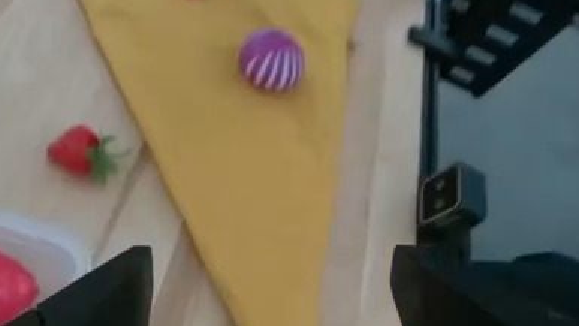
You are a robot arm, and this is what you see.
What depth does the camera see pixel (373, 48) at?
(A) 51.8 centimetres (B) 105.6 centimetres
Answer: A
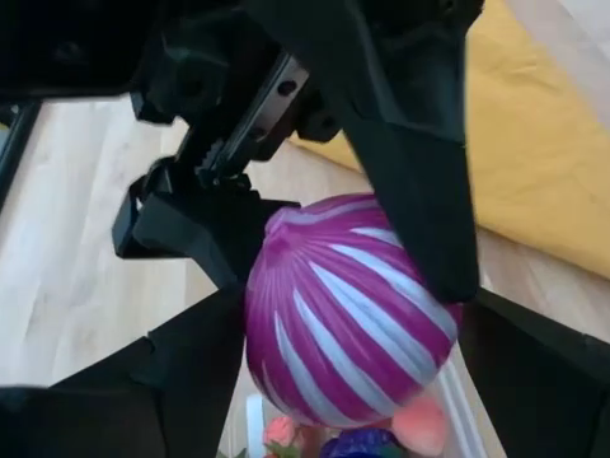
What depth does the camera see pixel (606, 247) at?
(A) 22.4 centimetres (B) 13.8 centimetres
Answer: A
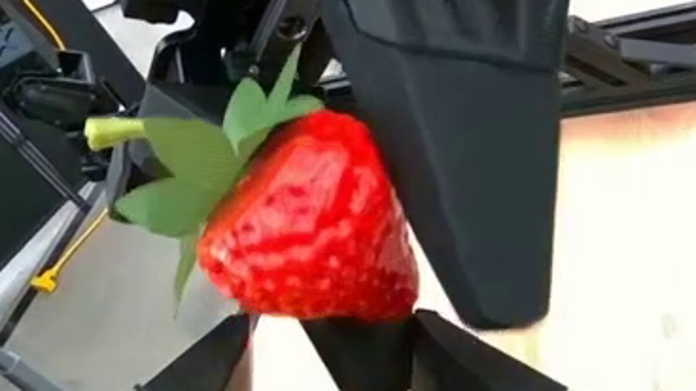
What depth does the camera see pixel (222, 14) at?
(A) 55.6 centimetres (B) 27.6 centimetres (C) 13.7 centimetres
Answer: C
